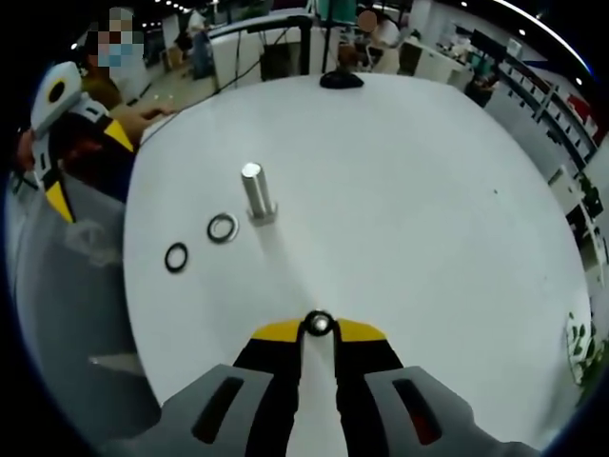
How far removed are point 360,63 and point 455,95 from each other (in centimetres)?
156.7

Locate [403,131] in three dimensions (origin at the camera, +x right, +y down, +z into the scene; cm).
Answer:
(16.6, -18.0, 30.1)

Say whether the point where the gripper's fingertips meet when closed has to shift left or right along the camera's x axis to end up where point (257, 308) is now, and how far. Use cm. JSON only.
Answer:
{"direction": "left", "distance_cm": 5.1}

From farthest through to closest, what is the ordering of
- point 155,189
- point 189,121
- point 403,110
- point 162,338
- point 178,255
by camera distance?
point 403,110, point 189,121, point 155,189, point 178,255, point 162,338

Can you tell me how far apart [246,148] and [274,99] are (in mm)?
162

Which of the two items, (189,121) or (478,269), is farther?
(189,121)

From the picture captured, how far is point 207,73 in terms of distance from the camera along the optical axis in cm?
220.4

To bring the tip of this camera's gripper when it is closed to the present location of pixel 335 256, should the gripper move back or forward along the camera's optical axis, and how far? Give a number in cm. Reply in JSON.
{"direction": "forward", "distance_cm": 6.7}

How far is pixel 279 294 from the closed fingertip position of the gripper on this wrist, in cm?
5.8

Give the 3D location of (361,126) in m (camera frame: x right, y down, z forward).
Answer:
(0.084, -0.178, 0.297)

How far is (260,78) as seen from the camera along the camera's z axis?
61.77 inches

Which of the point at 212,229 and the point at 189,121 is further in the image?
the point at 189,121

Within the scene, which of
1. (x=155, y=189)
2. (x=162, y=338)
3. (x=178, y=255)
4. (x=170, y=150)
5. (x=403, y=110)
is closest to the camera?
(x=162, y=338)

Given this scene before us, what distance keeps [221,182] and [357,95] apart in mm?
341

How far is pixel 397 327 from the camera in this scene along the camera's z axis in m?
0.161

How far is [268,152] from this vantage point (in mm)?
256

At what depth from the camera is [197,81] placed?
7.276ft

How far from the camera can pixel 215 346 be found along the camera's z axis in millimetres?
147

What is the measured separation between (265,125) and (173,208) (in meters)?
0.191

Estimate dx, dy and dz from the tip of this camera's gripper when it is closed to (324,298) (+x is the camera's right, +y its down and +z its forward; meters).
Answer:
(0.008, -0.003, 0.048)

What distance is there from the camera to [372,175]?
0.243 m

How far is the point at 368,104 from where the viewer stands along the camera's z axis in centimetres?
34.1

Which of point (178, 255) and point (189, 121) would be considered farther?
point (189, 121)

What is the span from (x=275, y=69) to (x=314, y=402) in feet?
7.783

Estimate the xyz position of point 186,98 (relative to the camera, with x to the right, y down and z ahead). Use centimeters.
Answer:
(-171.5, -184.7, 191.7)

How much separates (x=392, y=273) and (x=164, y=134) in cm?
45.6

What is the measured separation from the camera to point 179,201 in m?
0.217
